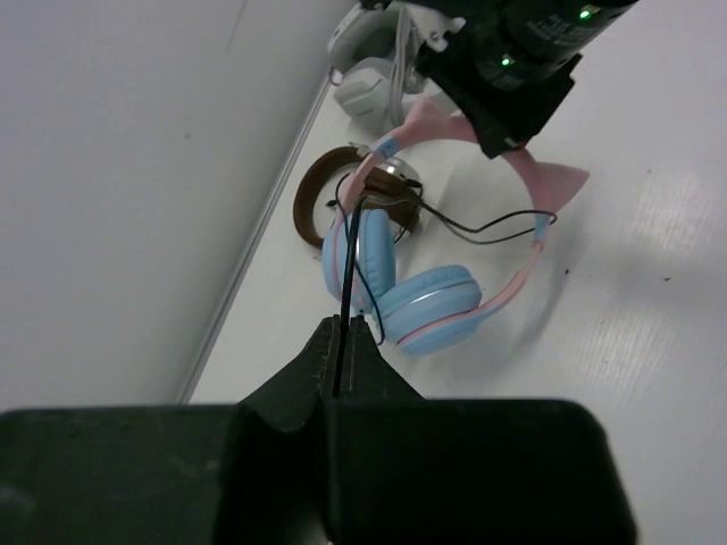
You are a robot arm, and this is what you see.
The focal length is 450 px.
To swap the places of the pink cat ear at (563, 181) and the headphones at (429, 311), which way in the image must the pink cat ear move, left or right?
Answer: left
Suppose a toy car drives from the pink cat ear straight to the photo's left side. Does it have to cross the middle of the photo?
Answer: yes
